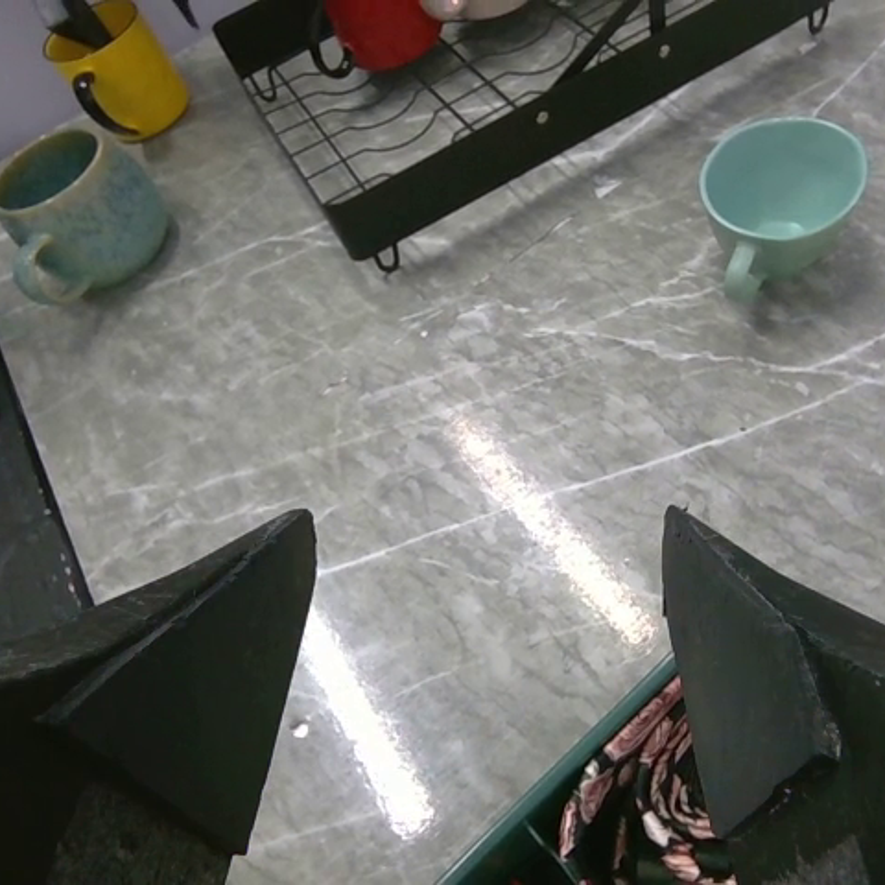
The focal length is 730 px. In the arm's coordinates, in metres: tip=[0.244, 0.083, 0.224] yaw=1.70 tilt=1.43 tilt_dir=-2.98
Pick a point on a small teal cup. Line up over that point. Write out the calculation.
Small teal cup: pixel (780, 179)
Spot straight below the gripper: (600, 724)
Offset right in the picture ≈ 0.128 m
Offset up in the picture ≈ 0.295 m
Picture right, in the arm's axes = (cos(yaw), sin(yaw)) = (cos(1.70), sin(1.70)) = (-0.129, 0.992)
Picture up, in the arm's axes = (-sin(yaw), cos(yaw)) = (-0.992, -0.129)
Move = offset right · picture right + offset up · picture up = 0.128 · (-0.129, 0.992) + 0.295 · (-0.992, -0.129) = (-0.309, 0.089) m
New position = tip + move = (0.244, 0.083) + (-0.309, 0.089) = (-0.065, 0.172) m
Length of the move = √((-0.309)² + 0.089²) = 0.322 m
Already lined up (within 0.02 m)? 0.322 ≥ 0.02, so no
